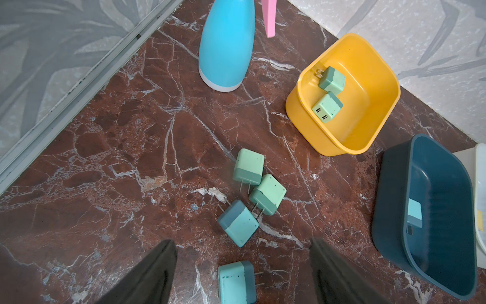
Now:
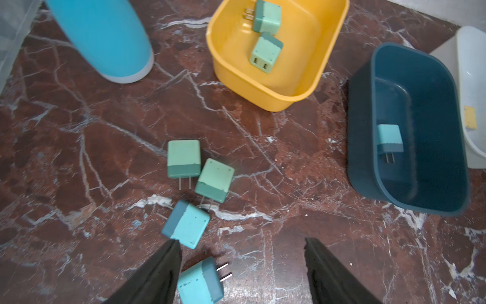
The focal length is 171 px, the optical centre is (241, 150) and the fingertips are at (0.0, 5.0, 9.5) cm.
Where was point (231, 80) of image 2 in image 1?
[301, 118]
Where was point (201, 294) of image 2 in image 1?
[239, 291]
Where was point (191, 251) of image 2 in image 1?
[232, 249]
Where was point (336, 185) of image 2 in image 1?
[360, 237]
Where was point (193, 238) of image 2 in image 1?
[243, 237]
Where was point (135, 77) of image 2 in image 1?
[226, 88]
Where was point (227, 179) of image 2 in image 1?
[280, 196]
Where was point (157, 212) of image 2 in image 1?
[213, 203]
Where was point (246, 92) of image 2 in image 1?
[308, 132]
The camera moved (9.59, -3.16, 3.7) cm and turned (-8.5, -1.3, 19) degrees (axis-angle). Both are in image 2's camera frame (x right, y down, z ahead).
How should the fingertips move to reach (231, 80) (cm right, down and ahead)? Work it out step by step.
In image 1: (301, 118)
Lens distortion: small
Corrected for the turn = (301, 118) rotated by (8.5, 1.3, -19) degrees = (290, 71)
Disparity in x = 290 - 231 = 59 px
Pixels from centre = 290 - 241 = 49 px
Depth = (focal length · move right - pixels from centre · move ahead) / disparity = (171 · 9.59 - 49 · 3.7) / 59 = (1639.89 - 181.3) / 59 = 1458.59 / 59 = 24.7 cm
Right of the camera ≈ -1.5 cm
Down from the camera ≈ -9.5 cm
From the fingertips = (right, down, depth) - fingertips = (-1.5, -9.5, 24.7) - (0.0, 5.0, 9.5) = (-1.5, -14.5, 15.2) cm
If I closed now, would that point be between the fingertips? no
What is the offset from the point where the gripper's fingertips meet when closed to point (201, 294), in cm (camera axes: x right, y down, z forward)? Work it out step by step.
In image 1: (239, 291)
Lens distortion: small
Corrected for the turn = (239, 291) rotated by (8.5, 1.3, -19) degrees = (281, 247)
Disparity in x = 281 - 201 = 80 px
Pixels from centre = 281 - 241 = 40 px
Depth = (focal length · move right - pixels from centre · move ahead) / disparity = (171 · 9.59 - 40 · 3.7) / 80 = (1639.89 - 148) / 80 = 1491.89 / 80 = 18.6 cm
Right of the camera ≈ -4.4 cm
Down from the camera ≈ 14.7 cm
From the fingertips = (right, down, depth) - fingertips = (-4.4, 14.7, 18.6) - (0.0, 5.0, 9.5) = (-4.4, 9.7, 9.1) cm
If I closed now, would that point be between the fingertips? no
